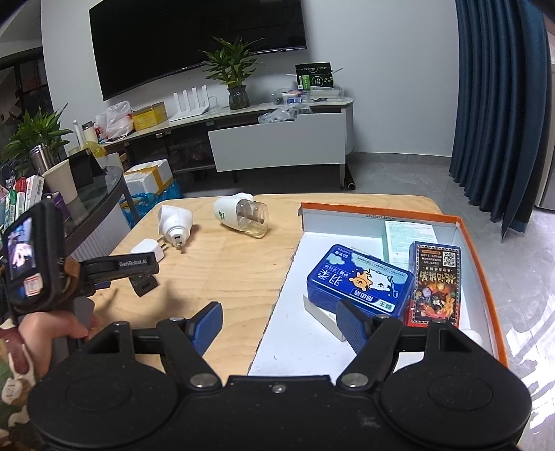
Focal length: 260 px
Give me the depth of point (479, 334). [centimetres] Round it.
~19 cm

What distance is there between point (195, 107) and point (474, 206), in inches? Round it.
~67 in

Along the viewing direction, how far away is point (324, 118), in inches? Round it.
~39 in

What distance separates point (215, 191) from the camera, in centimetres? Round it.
~142 cm

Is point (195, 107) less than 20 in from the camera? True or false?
false

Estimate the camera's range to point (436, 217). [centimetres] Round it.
~31 cm

